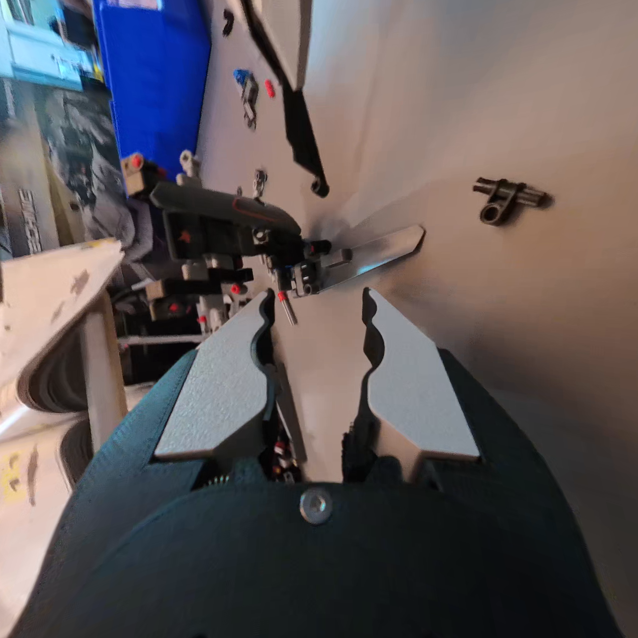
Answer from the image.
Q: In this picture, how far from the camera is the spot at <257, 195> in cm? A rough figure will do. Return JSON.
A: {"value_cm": 26}
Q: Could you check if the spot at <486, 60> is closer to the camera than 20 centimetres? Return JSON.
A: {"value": true}
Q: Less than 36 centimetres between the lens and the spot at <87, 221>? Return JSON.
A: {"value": false}
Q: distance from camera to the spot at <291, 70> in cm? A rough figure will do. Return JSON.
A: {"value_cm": 11}
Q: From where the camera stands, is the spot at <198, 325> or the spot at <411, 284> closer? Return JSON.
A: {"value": "spot at <411, 284>"}
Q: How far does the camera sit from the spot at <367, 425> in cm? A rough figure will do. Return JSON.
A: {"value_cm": 7}
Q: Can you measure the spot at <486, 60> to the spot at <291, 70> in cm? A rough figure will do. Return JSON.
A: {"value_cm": 7}
